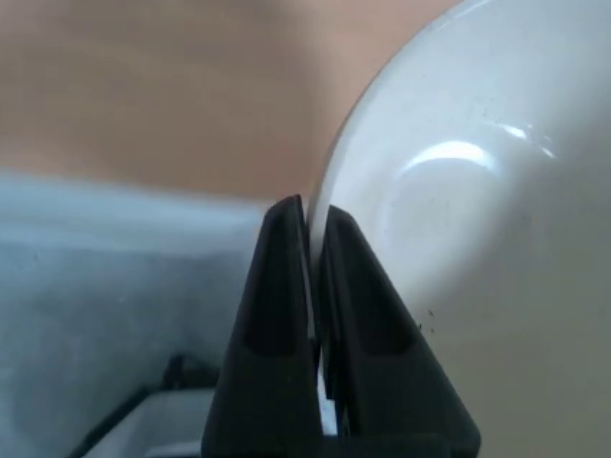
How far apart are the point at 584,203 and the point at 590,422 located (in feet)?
0.276

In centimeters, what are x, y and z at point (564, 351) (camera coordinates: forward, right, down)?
(19.0, 10.2, 4.8)

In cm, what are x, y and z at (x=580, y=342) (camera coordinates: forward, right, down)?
(19.0, 10.8, 4.5)

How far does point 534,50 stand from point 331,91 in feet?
0.356

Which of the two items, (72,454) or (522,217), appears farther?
(72,454)

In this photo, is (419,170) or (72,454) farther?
(72,454)

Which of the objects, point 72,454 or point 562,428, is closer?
point 562,428

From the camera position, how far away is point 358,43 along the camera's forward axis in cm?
26.1

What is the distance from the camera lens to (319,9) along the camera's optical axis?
0.249 m

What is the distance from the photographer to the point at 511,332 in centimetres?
19.4

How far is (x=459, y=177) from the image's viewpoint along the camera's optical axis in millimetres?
192

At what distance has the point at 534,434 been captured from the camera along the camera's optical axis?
17.1cm

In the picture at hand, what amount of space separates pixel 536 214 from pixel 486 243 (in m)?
0.024

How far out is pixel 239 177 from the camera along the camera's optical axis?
0.229 m

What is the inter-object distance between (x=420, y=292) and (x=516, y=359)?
46 millimetres

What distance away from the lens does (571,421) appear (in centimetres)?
17.4

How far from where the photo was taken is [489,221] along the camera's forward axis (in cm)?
19.8

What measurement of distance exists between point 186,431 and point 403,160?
32.22 inches

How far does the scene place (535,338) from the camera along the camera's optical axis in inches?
7.62

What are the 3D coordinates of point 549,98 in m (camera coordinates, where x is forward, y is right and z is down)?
(0.182, 0.091, -0.049)

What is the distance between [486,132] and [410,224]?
0.153 ft
